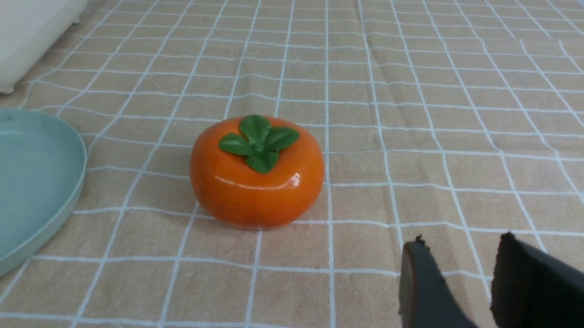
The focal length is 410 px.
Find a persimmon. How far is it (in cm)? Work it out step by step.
Position in the image: (256, 155)
Endpoints: (190, 163), (323, 182)
Size in the image = √((323 - 190)² + (182 - 163)²) = 134 px
Actual size ≈ 8.6 cm
Distance = focal length · actual size / size in the image = 410 · 8.6 / 134 = 26.3 cm
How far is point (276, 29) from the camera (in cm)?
54.3
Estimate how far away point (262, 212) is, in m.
0.253
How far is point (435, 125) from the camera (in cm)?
38.7
